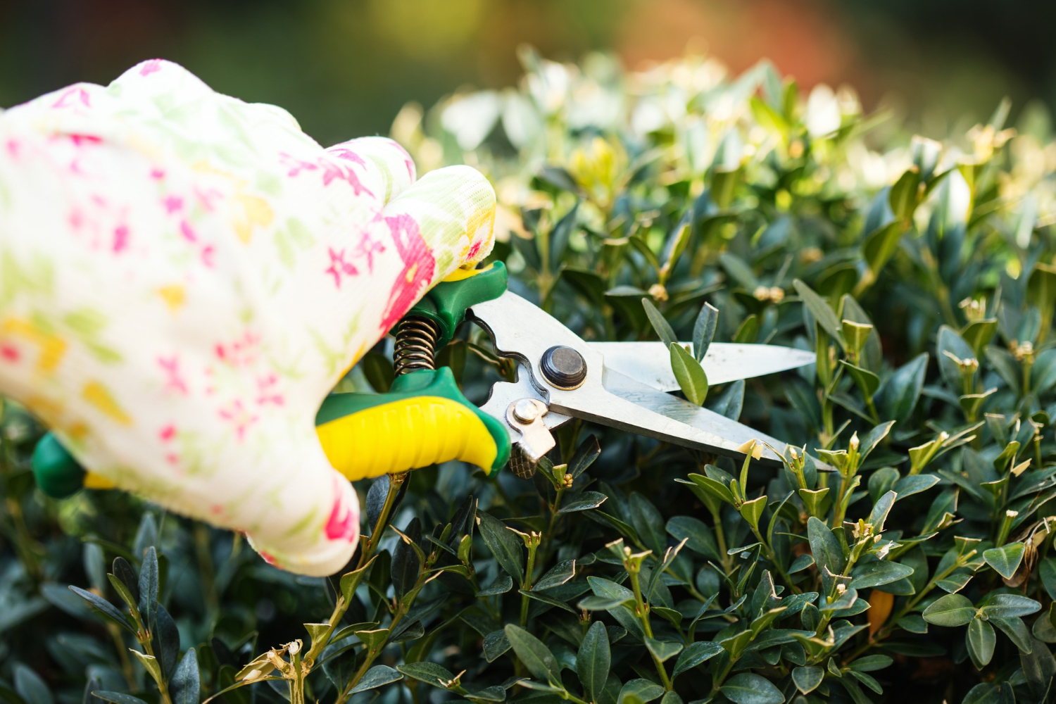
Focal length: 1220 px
estimated 3D distance, the dark green leaf at (148,586) to the green stem at (359,570) (cm): 6.5
nearer the camera, the dark green leaf at (148,586) or the yellow rubber grip at (407,438): yellow rubber grip
point (664,407) depth value (cm): 32.2
camera depth of the green stem at (359,570) (cm): 30.2
point (676,384) z-depth (cm): 33.0
sensor-to-pruning shears at (513,404) distance (cm): 30.6
depth reading for the metal shear blade at (595,389) (cm): 31.5
